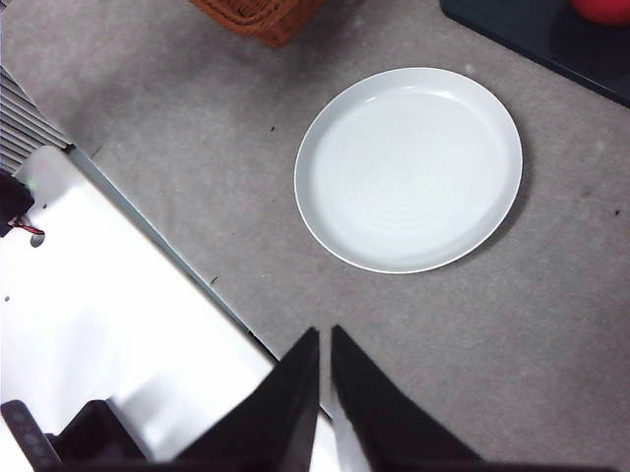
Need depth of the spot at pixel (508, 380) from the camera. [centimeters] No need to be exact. 31 cm
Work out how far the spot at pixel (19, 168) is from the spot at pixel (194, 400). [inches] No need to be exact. 14 in
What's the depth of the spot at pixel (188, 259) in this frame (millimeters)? 420 mm
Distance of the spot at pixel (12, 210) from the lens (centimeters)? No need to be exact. 49 cm
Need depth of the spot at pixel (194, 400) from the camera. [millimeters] 376 mm
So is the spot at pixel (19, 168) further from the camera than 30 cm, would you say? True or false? True
